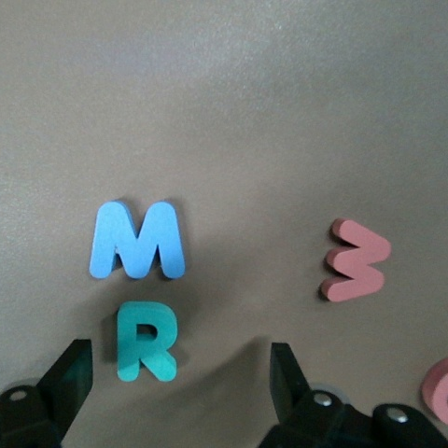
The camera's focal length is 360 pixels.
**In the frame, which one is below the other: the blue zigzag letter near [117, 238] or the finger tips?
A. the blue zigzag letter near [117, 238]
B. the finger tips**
B.

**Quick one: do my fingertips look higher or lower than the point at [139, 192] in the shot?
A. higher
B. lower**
B.

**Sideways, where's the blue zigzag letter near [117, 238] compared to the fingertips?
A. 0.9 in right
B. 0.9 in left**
B.

